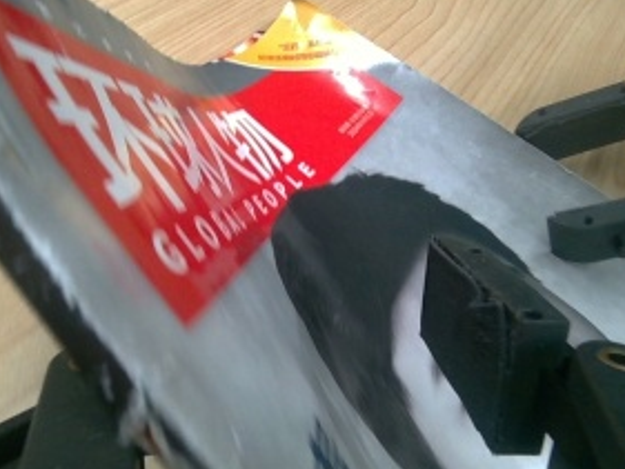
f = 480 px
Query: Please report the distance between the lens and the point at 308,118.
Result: 19.1 cm or so.
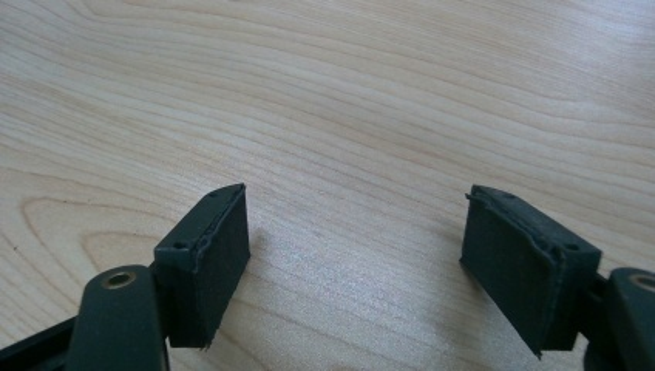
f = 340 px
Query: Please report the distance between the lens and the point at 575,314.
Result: 6.1 cm or so.
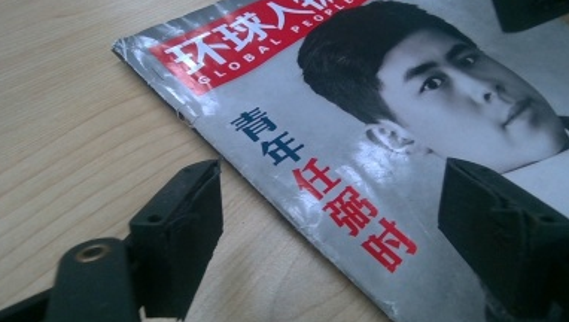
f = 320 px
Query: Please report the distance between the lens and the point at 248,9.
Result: 20.5 cm or so.
